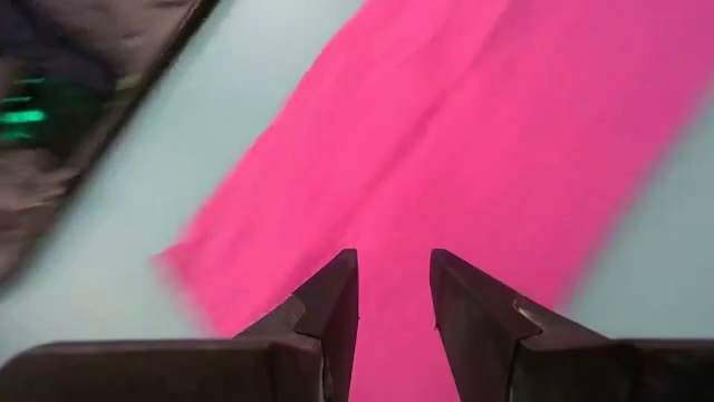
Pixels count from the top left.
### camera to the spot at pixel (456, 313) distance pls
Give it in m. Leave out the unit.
0.083

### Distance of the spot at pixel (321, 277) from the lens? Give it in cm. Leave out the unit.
8.5

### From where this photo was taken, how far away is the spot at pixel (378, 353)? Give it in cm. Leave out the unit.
16.2

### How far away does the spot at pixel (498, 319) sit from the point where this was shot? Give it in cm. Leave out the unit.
6.4

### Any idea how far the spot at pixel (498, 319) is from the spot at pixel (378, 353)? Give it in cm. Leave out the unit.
11.0

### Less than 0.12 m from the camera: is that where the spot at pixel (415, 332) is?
No

